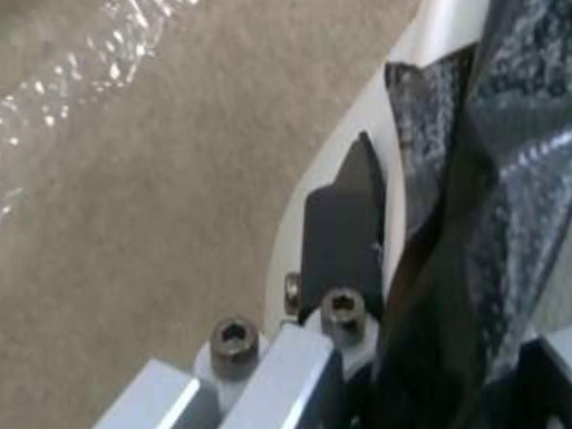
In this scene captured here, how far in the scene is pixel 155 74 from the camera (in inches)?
17.56

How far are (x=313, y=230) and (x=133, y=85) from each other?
1.153 ft

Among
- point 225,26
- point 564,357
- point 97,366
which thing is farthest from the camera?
point 225,26

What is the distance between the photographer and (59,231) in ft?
1.27

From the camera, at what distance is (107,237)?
399mm

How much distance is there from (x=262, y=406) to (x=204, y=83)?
0.40 meters

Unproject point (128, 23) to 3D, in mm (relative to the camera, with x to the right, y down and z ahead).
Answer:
(-126, -116, 448)

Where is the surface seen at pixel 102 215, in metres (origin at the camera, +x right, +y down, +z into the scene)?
(-0.130, 0.000, 0.401)

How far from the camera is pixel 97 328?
1.252 ft

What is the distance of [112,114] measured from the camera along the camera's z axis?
1.388 ft

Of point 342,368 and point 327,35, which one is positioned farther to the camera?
point 327,35

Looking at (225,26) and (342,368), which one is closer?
(342,368)

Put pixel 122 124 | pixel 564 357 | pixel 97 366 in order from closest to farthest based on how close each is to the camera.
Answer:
pixel 564 357, pixel 97 366, pixel 122 124

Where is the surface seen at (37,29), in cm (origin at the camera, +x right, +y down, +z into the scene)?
(-18.3, -10.4, 41.6)

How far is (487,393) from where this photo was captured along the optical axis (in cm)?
8.5

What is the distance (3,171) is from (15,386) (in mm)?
108

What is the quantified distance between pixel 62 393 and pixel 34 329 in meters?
0.04

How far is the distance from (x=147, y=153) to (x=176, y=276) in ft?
0.25

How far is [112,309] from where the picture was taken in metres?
0.39

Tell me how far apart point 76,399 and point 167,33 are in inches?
8.87

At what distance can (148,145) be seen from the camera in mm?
429

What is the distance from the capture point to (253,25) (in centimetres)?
49.6
